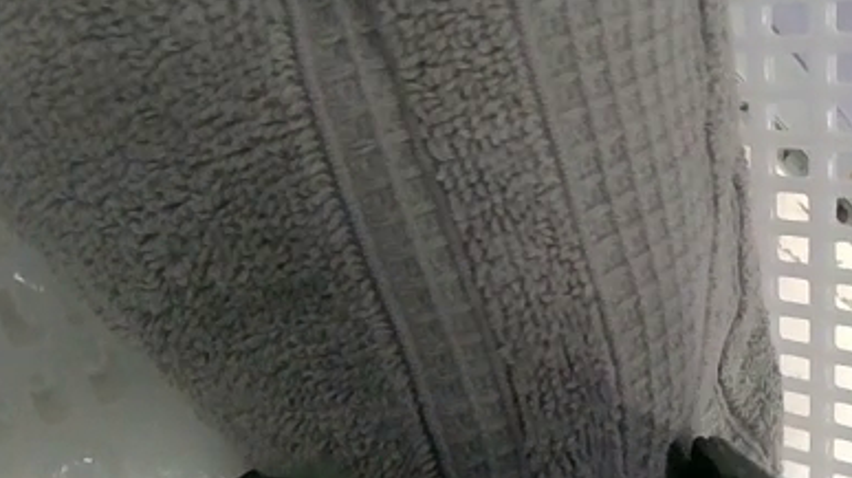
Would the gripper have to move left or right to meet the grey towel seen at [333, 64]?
left
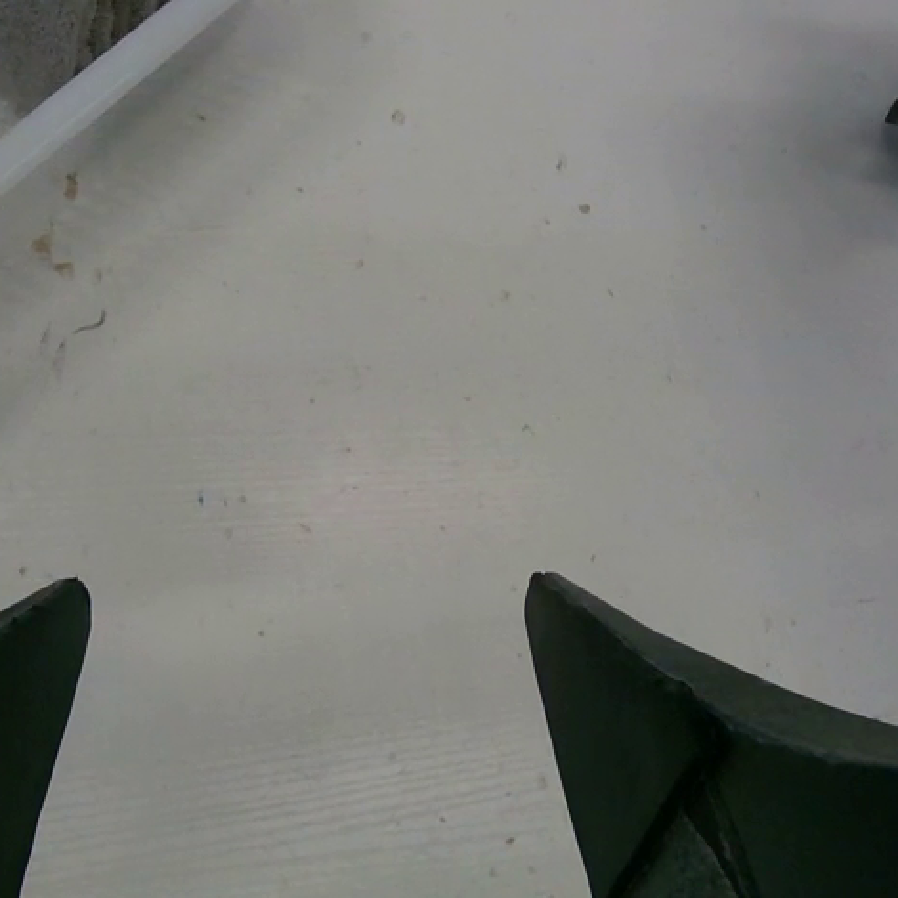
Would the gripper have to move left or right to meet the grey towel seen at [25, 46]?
left
